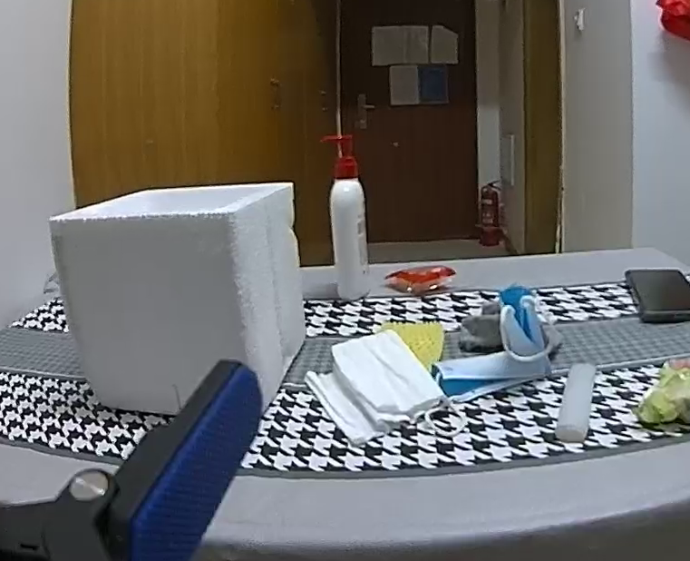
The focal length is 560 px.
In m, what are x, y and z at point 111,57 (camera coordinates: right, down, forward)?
(-0.830, -0.697, 1.663)

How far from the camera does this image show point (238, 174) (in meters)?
1.912

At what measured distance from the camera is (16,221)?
1.489m

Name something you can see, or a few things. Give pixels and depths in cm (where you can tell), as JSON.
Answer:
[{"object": "white foam box", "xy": [179, 305], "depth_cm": 40.4}, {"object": "white stick", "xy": [576, 399], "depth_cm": 37.8}, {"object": "grey cloth", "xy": [490, 329]}, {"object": "yellow cloth", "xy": [418, 340]}, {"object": "red packet", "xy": [422, 277], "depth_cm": 68.9}, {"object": "pump bottle", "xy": [347, 230], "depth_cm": 67.0}]

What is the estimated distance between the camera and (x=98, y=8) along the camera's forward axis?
162.3cm

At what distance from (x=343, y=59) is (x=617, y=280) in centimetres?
370.8

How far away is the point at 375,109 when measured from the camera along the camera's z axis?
4.029 meters

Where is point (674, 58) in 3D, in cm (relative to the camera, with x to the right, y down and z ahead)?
(94.5, -64.6, 132.2)

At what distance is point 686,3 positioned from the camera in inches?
46.36

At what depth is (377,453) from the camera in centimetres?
37.2

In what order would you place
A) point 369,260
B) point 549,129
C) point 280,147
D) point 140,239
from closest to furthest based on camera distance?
point 140,239 < point 280,147 < point 549,129 < point 369,260

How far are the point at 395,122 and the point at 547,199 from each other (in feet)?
5.067

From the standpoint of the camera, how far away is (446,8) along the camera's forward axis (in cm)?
374.1

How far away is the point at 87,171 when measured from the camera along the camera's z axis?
1.786 meters

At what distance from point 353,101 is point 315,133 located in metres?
0.916

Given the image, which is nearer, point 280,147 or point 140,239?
point 140,239

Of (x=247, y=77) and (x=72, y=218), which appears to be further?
(x=247, y=77)

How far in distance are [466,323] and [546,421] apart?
0.164 meters
